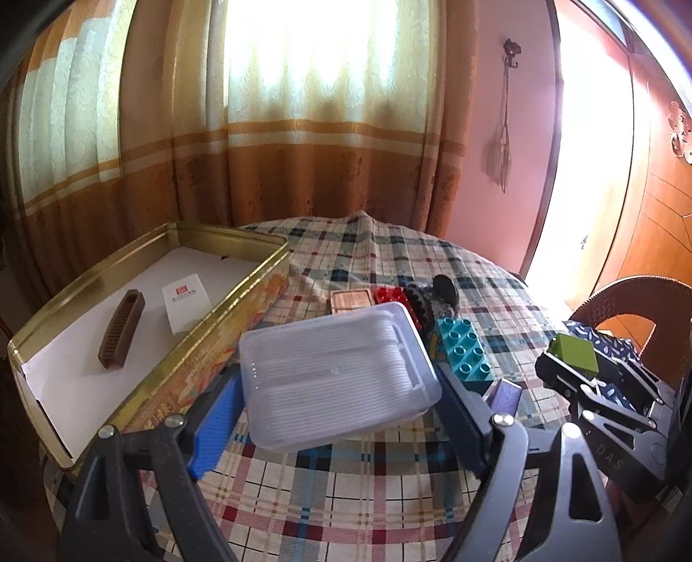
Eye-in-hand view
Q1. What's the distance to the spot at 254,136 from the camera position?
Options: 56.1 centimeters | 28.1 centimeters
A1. 56.1 centimeters

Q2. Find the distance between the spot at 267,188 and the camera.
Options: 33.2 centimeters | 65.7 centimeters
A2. 65.7 centimeters

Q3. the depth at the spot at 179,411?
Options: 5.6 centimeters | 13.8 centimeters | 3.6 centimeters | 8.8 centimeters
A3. 13.8 centimeters

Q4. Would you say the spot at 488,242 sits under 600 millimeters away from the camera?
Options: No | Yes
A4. No

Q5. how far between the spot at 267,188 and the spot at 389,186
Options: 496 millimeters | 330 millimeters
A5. 330 millimeters

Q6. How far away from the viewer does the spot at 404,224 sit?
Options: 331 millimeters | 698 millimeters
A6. 698 millimeters

